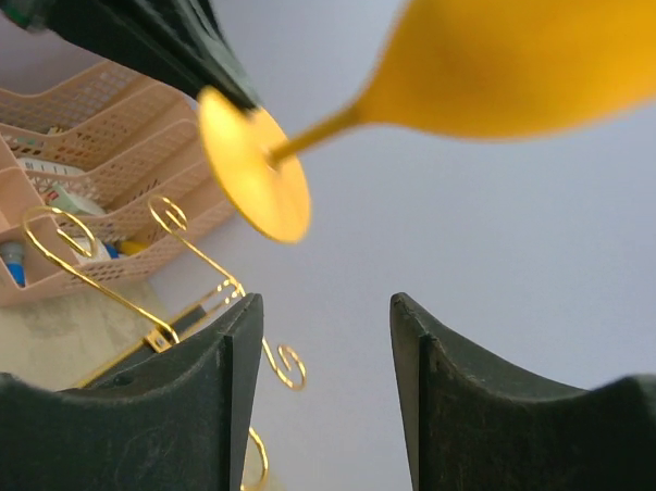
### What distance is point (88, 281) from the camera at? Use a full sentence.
As far as I can tell, point (88, 281) is 646 millimeters from the camera.

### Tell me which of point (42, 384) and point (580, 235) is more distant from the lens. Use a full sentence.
Of the two, point (42, 384) and point (580, 235), the farther is point (580, 235).

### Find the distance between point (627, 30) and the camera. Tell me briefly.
The depth of point (627, 30) is 122 millimeters.

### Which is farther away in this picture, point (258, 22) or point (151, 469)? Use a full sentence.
Between point (151, 469) and point (258, 22), the one that lies farther from the camera is point (258, 22).

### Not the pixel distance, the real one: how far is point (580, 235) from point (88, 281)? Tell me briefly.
The straight-line distance between point (580, 235) and point (88, 281) is 789 millimeters.

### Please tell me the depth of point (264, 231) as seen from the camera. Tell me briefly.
The picture puts point (264, 231) at a depth of 170 millimeters.

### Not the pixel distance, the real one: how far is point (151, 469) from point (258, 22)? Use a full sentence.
In the real scene, point (151, 469) and point (258, 22) are separated by 871 millimeters, point to point.

